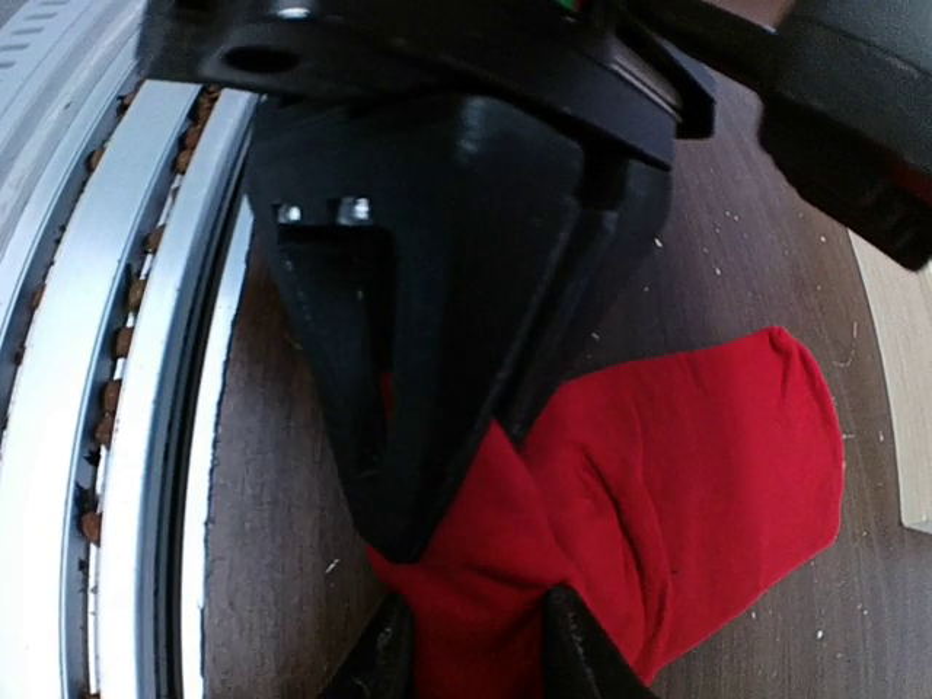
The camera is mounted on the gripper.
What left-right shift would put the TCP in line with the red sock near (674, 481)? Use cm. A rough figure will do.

Right by 6 centimetres.

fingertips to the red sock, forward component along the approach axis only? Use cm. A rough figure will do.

4 centimetres.

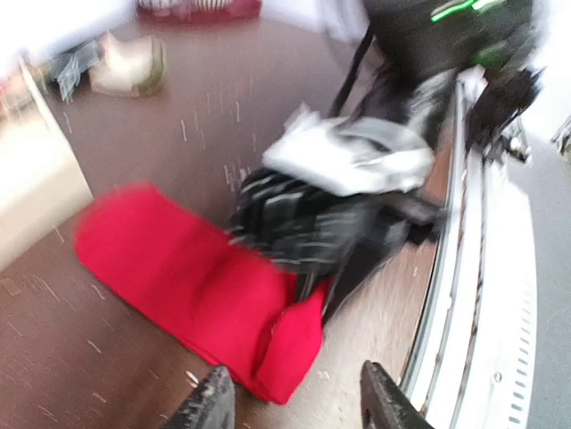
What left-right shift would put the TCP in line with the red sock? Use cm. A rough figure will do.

Left by 5 centimetres.

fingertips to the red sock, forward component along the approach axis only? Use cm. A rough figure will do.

8 centimetres.

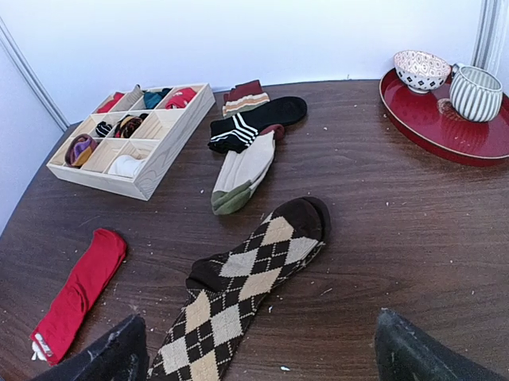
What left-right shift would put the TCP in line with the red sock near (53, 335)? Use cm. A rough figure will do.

Left by 30 centimetres.

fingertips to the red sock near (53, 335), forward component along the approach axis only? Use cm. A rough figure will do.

11 centimetres.

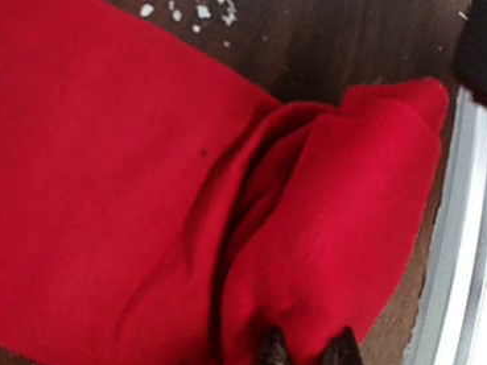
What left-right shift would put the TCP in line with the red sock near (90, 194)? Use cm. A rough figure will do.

Left by 5 centimetres.

